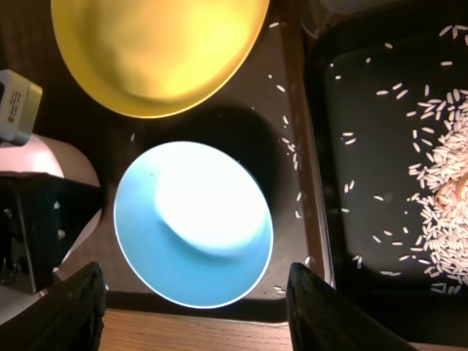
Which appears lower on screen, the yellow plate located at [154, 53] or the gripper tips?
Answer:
The gripper tips.
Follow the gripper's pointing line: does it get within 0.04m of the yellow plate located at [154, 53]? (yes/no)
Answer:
No.
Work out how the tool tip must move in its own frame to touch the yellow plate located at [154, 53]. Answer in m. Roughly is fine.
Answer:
Left 0.03m / up 0.05m / forward 0.20m.
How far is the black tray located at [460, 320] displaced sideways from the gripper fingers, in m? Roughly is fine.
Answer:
Right 0.17m.
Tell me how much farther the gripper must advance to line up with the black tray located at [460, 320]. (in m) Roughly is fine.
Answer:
0.07m.
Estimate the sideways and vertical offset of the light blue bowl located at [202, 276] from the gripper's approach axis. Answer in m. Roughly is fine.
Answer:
Right 0.01m / down 0.11m.
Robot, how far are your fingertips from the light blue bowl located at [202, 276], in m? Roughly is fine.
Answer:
0.16m.
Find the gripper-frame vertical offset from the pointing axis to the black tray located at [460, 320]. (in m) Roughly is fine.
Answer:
Down 0.09m.
